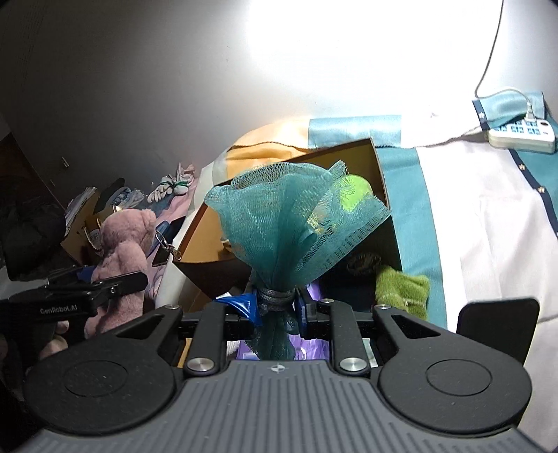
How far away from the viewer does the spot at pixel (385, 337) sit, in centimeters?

7.1

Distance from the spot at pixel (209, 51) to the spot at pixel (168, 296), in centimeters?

63.7

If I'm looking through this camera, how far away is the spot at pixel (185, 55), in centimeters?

60.2

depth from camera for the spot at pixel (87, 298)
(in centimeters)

14.6

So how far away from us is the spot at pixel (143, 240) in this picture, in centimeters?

24.6

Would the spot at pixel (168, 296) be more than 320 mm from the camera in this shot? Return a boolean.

True

